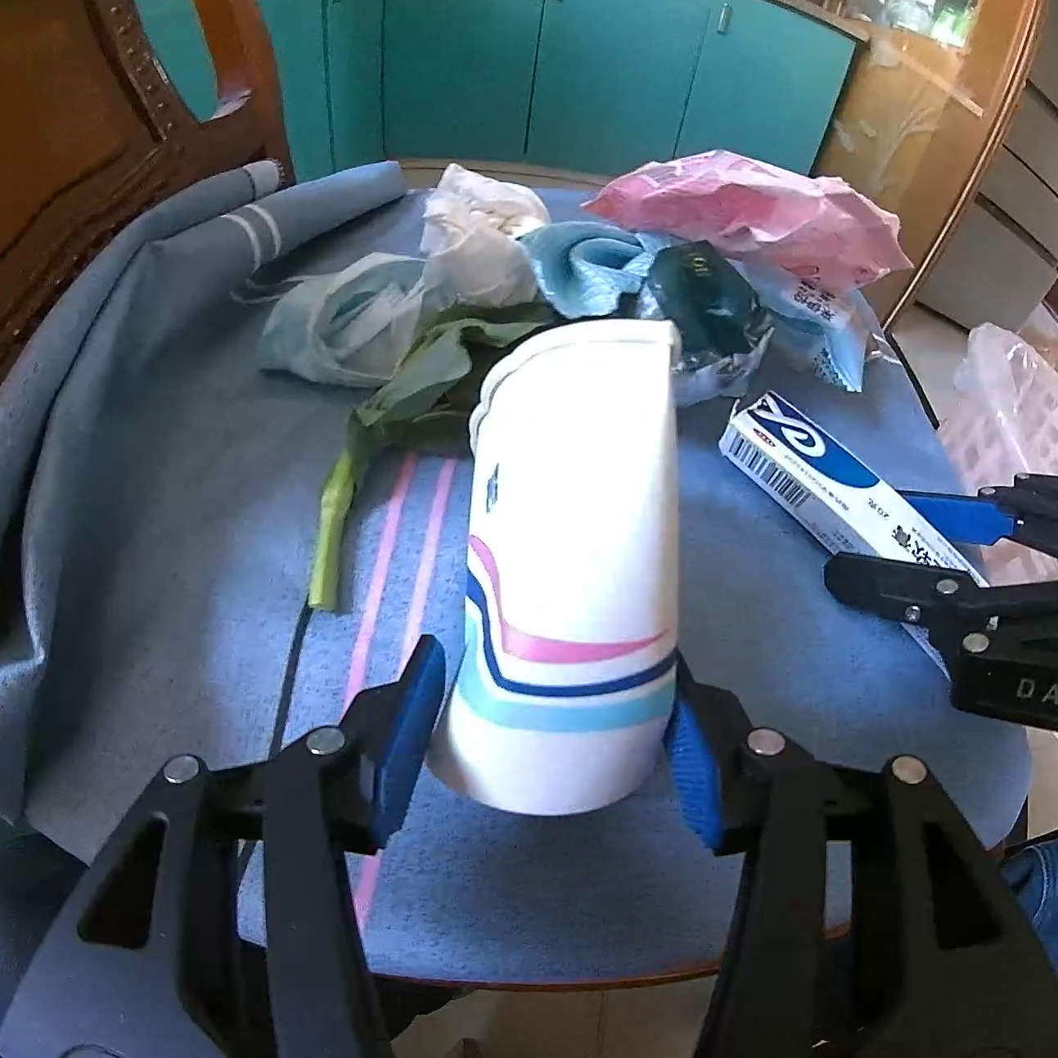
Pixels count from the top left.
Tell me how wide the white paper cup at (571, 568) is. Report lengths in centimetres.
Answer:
4.4 centimetres
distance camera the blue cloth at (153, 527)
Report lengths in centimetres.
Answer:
14.5 centimetres
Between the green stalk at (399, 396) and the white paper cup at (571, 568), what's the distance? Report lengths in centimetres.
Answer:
8.4 centimetres
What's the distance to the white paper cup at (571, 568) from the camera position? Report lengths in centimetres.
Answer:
9.2 centimetres
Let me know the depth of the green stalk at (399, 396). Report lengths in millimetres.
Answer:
144 millimetres
